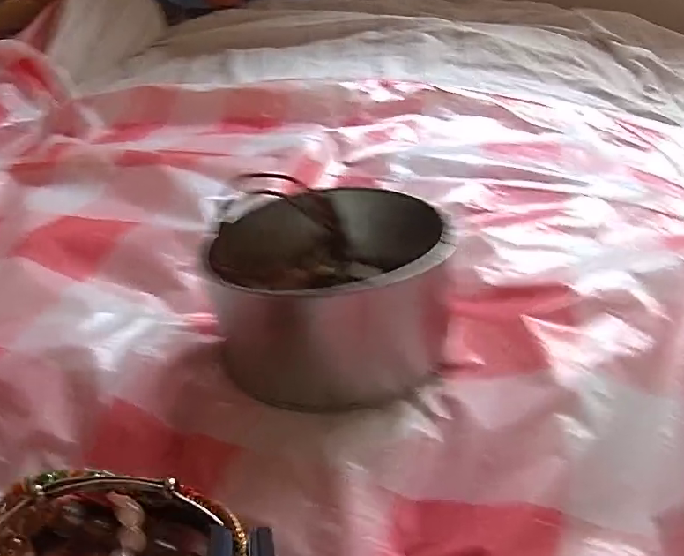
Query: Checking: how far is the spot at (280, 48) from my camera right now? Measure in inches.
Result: Approximately 28.4 in.
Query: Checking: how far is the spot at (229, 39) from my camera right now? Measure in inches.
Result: Approximately 29.2 in.
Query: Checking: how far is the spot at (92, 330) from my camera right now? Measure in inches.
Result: Approximately 8.1 in.
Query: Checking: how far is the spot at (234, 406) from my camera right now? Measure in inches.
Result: Approximately 7.6 in.
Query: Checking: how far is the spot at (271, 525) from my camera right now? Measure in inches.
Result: Approximately 5.8 in.
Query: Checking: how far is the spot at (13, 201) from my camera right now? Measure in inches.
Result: Approximately 12.6 in.
